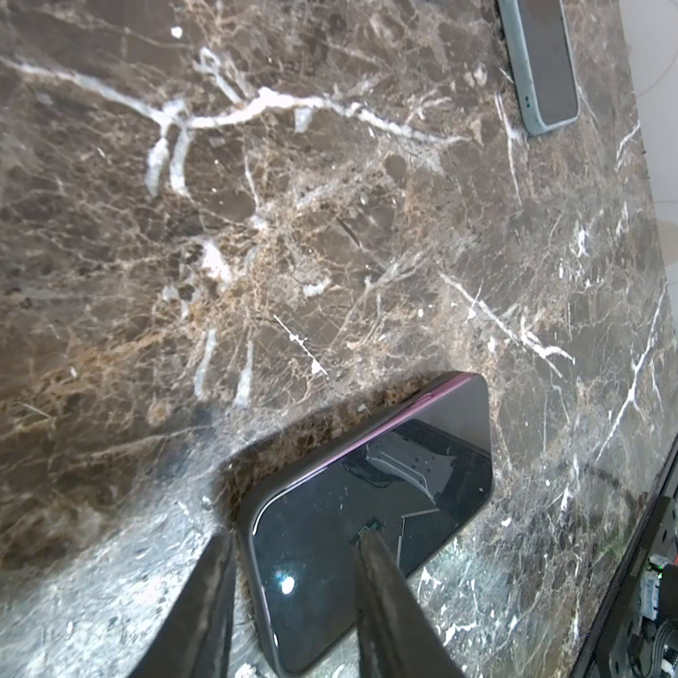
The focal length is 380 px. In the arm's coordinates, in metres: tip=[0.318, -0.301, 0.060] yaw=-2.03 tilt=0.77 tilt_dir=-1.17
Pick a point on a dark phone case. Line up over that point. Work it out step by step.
Dark phone case: pixel (296, 472)
Going straight down, the gripper lands at: (215, 503)
Offset right in the image ≈ 0.027 m
Offset up in the image ≈ 0.008 m
Image right, in the arm's axes = (cos(yaw), sin(yaw)) = (cos(-2.03), sin(-2.03)) = (-0.443, -0.896)
Image up, in the arm's axes = (-sin(yaw), cos(yaw)) = (0.896, -0.443)
Move = offset right · image right + offset up · image up = 0.027 · (-0.443, -0.896) + 0.008 · (0.896, -0.443) = (-0.005, -0.028) m
New position = tip + move = (0.318, -0.301) + (-0.005, -0.028) = (0.313, -0.329) m
Distance to move = √((-0.005)² + (-0.028)²) = 0.028 m
Lined up already (within 0.02 m)? 0.028 ≥ 0.02, so no
